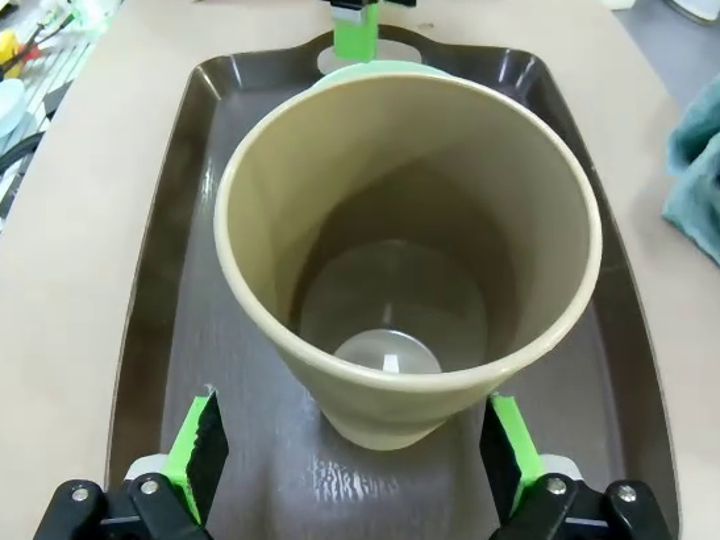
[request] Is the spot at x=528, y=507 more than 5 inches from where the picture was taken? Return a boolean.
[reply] false
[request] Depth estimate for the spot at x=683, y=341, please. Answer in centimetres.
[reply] 24.9 centimetres
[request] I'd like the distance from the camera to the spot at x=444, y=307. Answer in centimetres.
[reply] 24.4 centimetres
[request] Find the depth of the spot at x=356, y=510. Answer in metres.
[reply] 0.212 metres
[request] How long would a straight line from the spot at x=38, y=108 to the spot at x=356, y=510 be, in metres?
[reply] 0.728 metres
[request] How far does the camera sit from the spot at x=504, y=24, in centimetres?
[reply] 41.5 centimetres
